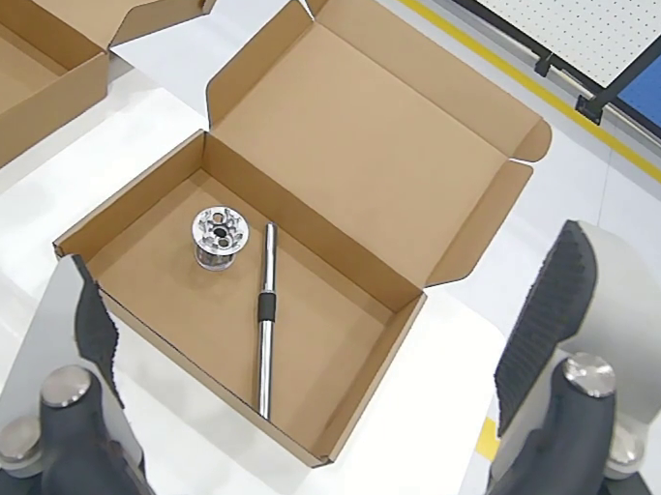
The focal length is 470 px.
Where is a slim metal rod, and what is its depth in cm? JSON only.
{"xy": [272, 230], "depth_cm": 53.4}
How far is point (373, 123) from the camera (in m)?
0.543
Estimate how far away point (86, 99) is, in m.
0.547
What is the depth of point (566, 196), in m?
1.458
